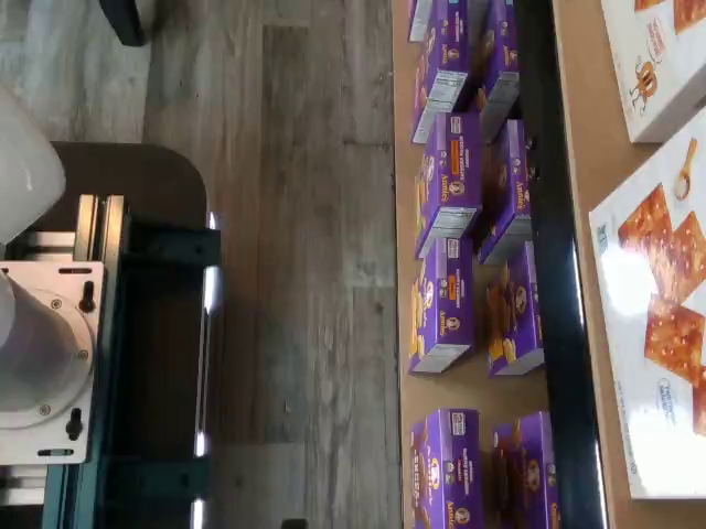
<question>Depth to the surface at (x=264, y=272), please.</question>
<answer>about 104.3cm</answer>
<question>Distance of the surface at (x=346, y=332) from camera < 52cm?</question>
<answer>nope</answer>
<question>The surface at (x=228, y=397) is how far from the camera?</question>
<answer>about 99.9cm</answer>
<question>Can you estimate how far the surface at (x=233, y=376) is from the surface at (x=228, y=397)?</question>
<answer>about 3.1cm</answer>
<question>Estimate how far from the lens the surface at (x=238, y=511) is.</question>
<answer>about 96.3cm</answer>
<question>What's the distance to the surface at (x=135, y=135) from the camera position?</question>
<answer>about 110.5cm</answer>
